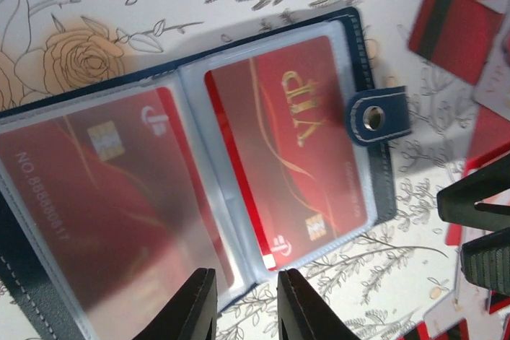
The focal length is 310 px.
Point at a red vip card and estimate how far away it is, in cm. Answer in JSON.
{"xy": [274, 90], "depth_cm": 11.9}
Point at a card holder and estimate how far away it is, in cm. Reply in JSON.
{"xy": [40, 183], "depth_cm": 8.9}
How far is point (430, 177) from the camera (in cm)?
17.0
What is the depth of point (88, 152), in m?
0.09
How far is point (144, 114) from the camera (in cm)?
10.2
